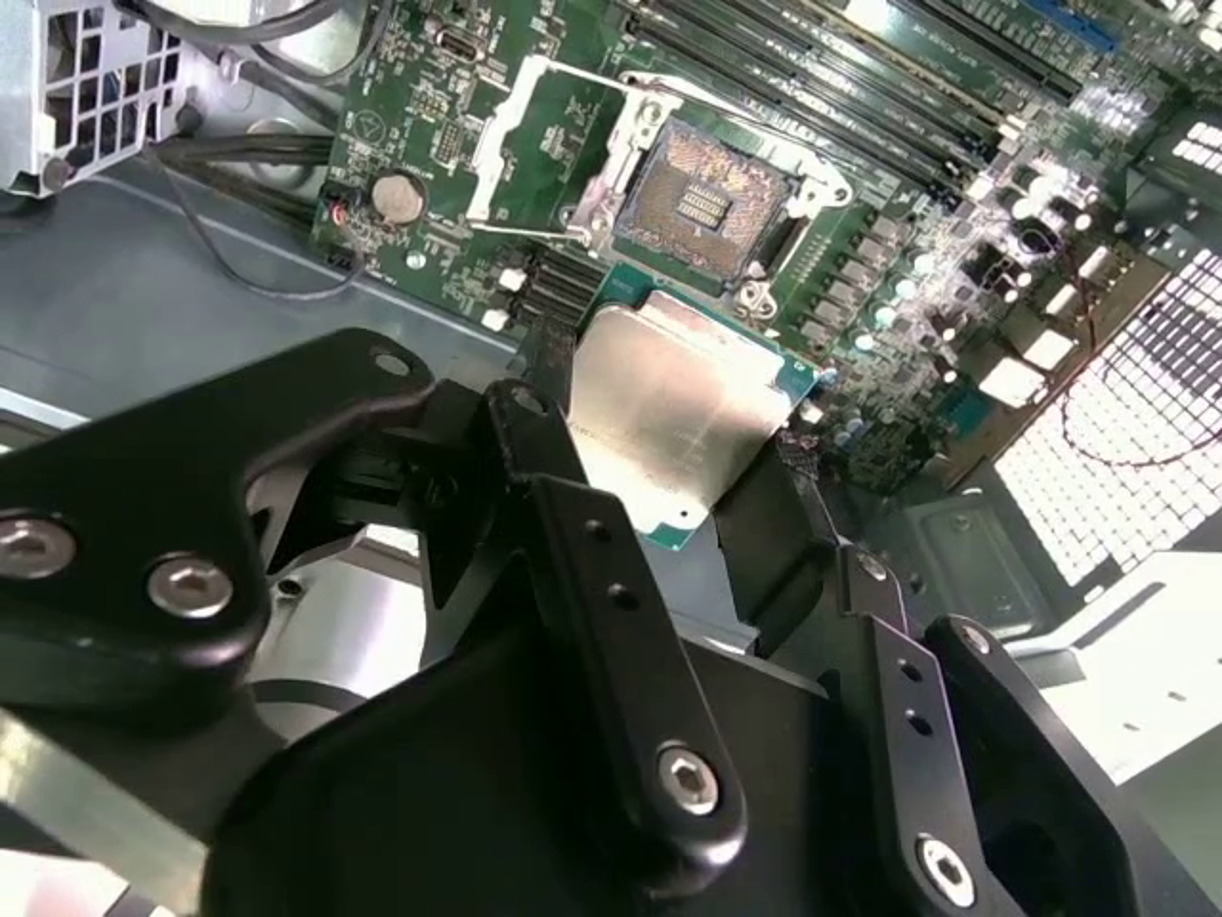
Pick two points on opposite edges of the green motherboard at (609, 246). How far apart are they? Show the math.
Real size ~ 32.3 cm
Opposite edges: (321, 246), (1110, 246)
Size in pixels = 1110 - 321 = 789 px
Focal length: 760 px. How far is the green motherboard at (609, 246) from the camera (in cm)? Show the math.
Depth = focal length * real size / size in pixels = 760 * 32.3 / 789 = 31.1 cm
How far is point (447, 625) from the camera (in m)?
0.101
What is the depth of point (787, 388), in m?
0.145
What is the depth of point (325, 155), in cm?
31.0
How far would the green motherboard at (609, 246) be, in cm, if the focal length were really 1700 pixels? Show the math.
Depth = focal length * real size / size in pixels = 1700 * 32.3 / 789 = 69.6 cm
